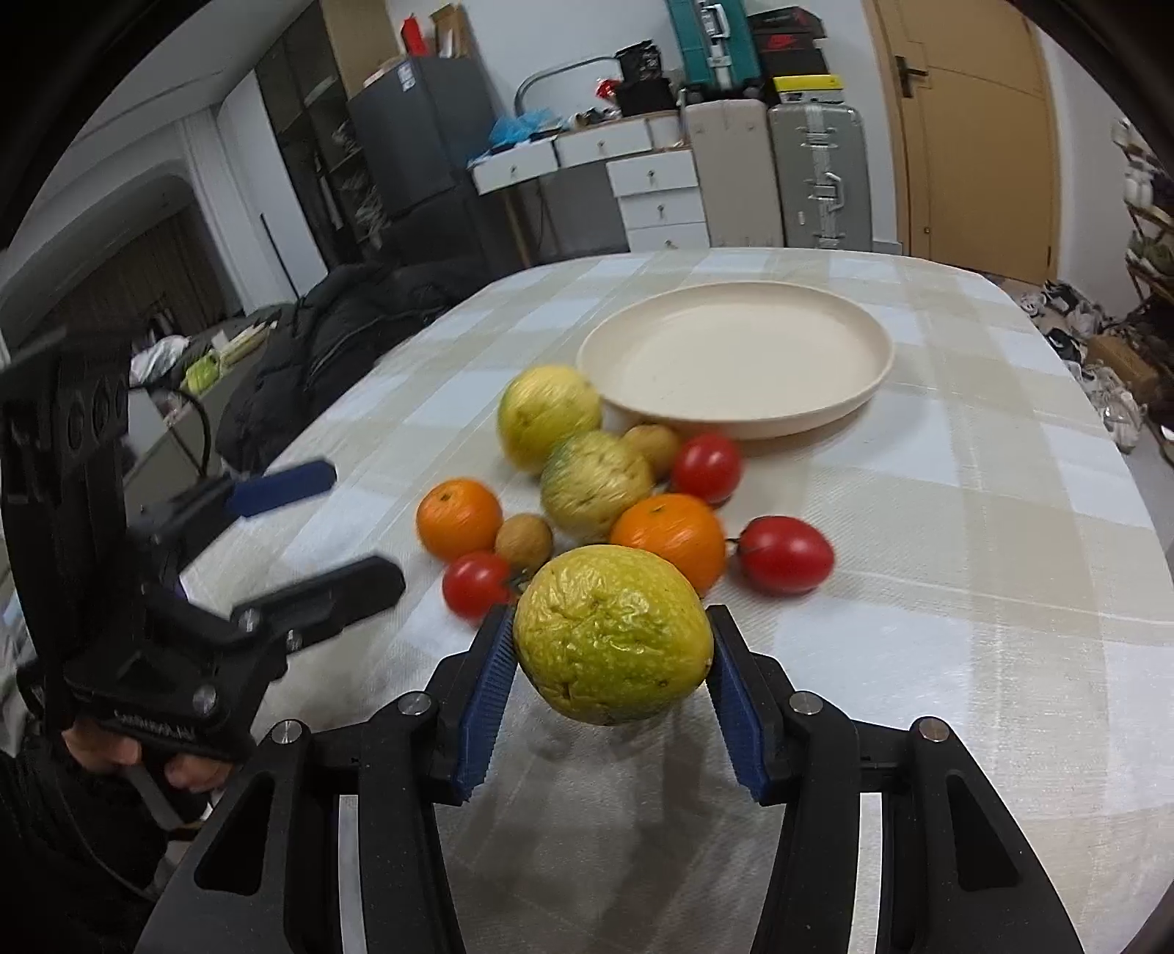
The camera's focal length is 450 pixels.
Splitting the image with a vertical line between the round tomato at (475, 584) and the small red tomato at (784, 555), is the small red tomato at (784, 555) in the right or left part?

right

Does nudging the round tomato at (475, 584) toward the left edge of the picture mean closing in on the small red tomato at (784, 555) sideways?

no

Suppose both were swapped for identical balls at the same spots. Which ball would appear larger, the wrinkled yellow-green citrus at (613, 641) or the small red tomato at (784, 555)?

the wrinkled yellow-green citrus

